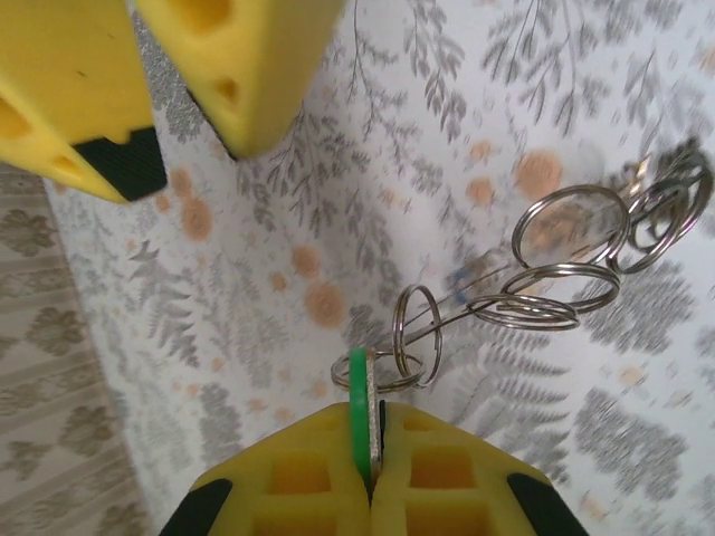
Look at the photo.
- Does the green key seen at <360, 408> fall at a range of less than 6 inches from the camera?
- Yes
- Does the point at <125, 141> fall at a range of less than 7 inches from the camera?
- Yes
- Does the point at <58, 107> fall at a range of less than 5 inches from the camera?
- Yes
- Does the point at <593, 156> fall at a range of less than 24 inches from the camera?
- Yes
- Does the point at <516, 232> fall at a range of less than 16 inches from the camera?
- Yes
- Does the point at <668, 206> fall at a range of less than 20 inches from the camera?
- Yes
